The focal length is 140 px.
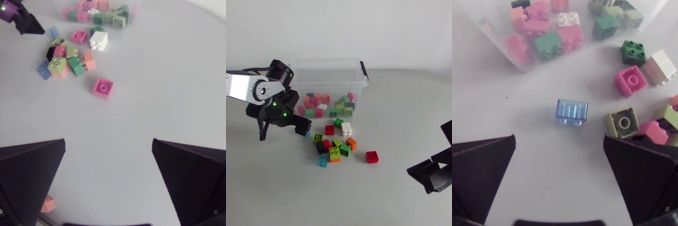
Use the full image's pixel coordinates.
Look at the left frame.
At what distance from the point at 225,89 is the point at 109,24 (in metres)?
0.358

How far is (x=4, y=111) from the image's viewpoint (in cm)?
28.5

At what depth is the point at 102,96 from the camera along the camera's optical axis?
0.890ft

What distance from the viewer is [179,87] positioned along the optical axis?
0.285 m

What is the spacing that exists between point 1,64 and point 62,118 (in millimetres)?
321

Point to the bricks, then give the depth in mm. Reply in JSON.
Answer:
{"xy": [69, 59], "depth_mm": 285}

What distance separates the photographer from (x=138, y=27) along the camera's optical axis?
358mm

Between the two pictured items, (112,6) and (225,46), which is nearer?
(112,6)

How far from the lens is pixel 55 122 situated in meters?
0.270

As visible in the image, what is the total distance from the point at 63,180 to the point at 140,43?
1.180ft

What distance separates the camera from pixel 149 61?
0.311m

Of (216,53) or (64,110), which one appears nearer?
(64,110)

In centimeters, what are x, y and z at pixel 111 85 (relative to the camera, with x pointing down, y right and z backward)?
(-5.4, -0.3, -27.1)

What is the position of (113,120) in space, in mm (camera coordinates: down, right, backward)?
(15, 1, -267)

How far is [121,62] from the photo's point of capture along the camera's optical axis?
313mm

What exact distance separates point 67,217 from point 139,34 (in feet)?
1.515

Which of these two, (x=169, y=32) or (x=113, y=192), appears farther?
(x=169, y=32)

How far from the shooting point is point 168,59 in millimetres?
312
